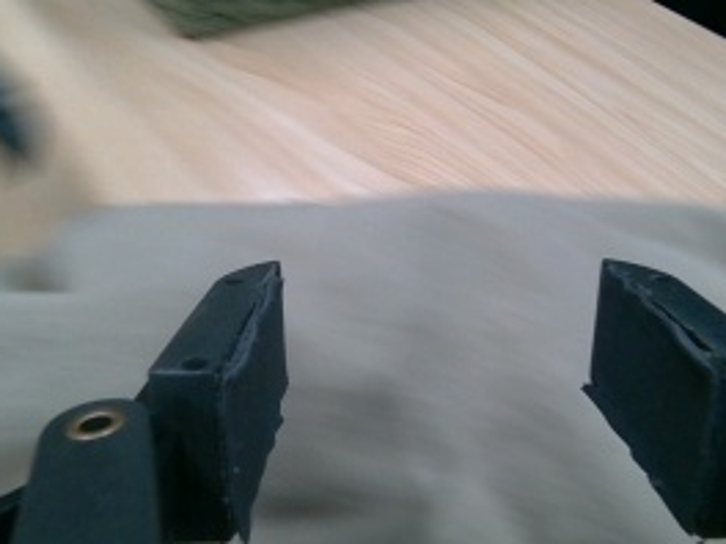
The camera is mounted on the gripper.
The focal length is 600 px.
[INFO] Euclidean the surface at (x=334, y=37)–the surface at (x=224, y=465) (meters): 0.334
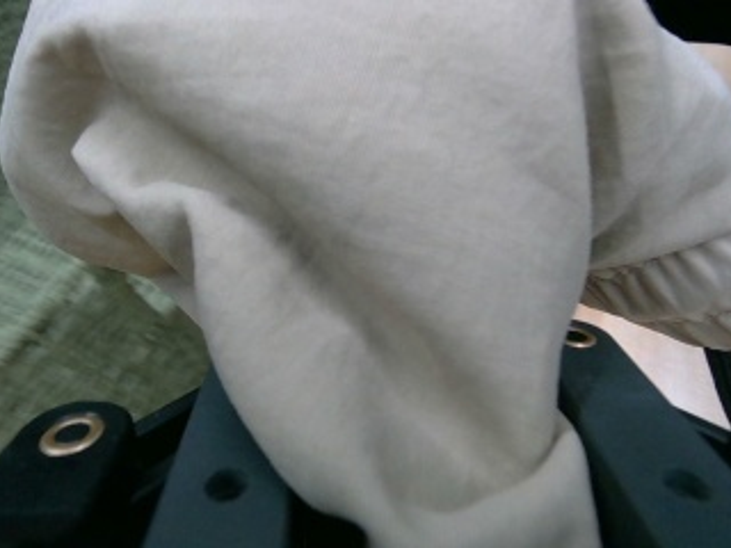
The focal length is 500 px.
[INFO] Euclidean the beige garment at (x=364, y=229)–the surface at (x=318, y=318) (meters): 0.013
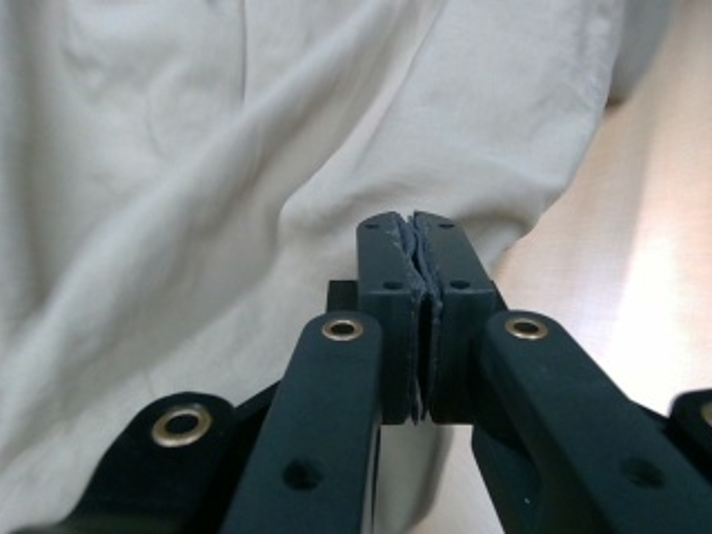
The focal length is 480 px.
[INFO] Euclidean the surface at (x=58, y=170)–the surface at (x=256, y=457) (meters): 0.234
